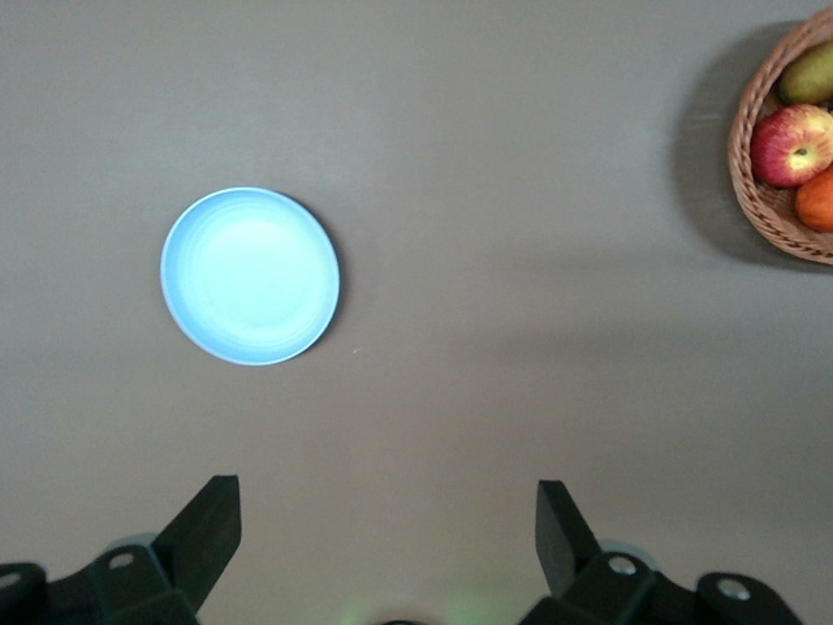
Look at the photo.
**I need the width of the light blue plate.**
0.202 meters

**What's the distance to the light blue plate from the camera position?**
It's 0.580 meters away.

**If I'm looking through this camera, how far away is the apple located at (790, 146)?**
It's about 0.469 meters away.

